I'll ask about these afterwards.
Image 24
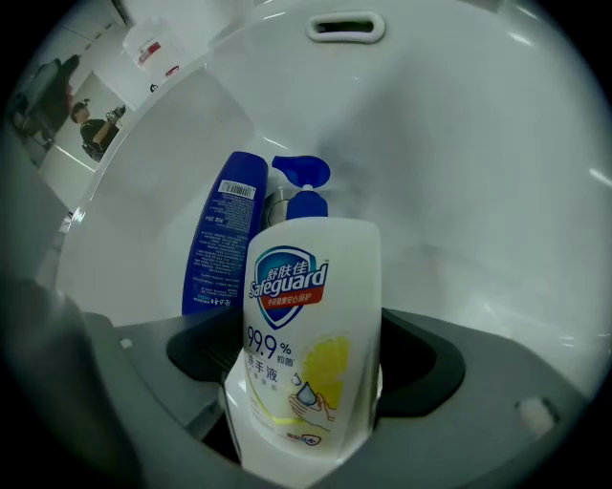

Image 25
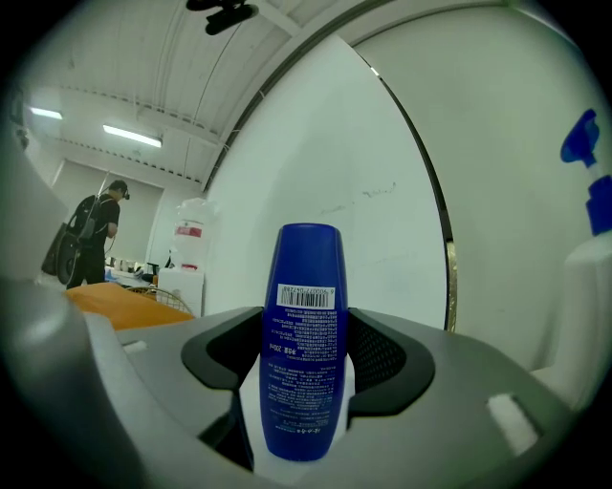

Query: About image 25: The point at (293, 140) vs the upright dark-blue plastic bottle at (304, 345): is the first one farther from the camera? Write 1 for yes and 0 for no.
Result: 1
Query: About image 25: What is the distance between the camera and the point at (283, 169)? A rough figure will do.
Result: 34 cm
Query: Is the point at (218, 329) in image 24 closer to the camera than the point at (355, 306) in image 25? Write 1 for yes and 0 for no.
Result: 1
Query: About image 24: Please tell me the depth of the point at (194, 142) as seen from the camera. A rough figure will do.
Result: 18 cm
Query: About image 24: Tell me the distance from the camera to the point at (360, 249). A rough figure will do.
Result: 8 cm
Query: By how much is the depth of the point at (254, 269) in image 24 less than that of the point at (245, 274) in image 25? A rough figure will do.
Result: 28 cm
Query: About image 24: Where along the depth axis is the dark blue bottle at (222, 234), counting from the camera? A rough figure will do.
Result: 11 cm
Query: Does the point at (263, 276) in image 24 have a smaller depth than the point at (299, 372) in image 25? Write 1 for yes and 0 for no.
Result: 0
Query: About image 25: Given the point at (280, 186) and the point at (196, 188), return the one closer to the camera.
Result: The point at (280, 186)
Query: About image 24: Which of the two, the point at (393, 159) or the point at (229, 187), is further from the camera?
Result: The point at (229, 187)
